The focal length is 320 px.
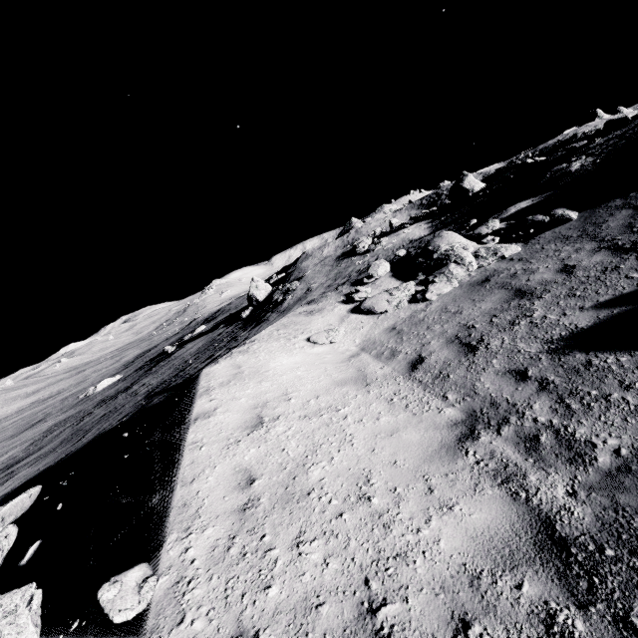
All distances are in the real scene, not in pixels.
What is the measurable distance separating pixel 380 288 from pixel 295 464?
8.20 meters

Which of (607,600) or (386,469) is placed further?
(386,469)

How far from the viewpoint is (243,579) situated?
9.05 feet

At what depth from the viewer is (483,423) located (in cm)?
428

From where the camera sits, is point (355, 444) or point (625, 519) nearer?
point (625, 519)

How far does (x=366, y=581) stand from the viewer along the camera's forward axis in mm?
2545

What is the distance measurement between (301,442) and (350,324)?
18.5 feet

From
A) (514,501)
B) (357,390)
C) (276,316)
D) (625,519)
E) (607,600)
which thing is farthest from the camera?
(276,316)

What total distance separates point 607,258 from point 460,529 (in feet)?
22.8

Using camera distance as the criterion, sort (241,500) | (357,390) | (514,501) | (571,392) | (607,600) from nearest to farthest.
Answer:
1. (607,600)
2. (514,501)
3. (241,500)
4. (571,392)
5. (357,390)

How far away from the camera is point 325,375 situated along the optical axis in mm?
7039

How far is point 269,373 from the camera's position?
24.2 feet

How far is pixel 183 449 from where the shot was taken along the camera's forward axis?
4.85 meters

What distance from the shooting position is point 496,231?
12609 mm

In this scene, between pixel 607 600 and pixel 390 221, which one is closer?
pixel 607 600

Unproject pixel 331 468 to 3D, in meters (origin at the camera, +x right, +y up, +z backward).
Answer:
(0.16, -1.86, -3.98)

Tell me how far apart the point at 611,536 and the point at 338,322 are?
808cm

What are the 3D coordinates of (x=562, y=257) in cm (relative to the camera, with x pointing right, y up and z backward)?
(595, 150, -779)

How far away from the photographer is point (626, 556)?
90.7 inches

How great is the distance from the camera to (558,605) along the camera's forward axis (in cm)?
212

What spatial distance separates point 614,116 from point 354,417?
6538cm

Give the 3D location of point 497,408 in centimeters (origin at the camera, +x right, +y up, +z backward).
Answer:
(247, -123, -441)

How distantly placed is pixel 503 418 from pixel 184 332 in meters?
78.7
